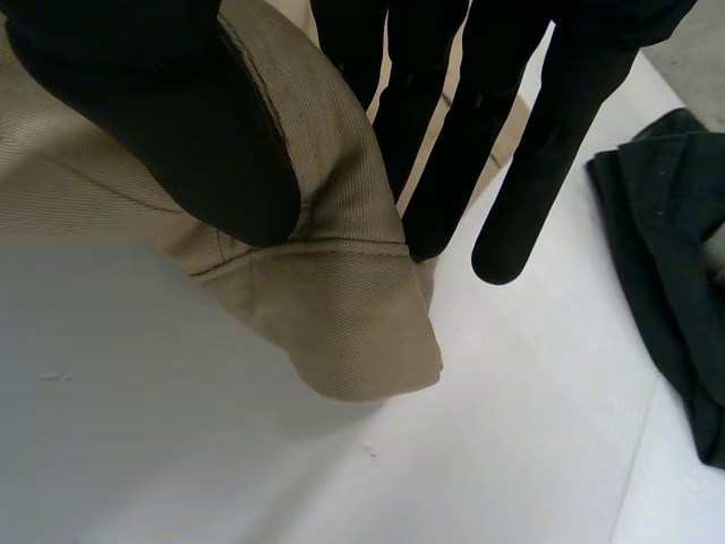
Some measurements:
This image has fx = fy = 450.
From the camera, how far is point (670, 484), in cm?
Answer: 25.1 centimetres from the camera.
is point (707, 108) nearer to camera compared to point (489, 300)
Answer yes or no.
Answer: No
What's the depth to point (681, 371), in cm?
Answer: About 27.6 centimetres.
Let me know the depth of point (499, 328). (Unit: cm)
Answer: Somewhere near 22.9 centimetres.
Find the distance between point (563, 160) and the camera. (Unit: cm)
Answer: Roughly 11.2 centimetres from the viewpoint.
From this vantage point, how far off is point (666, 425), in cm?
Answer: The camera is 26.8 centimetres from point (666, 425).
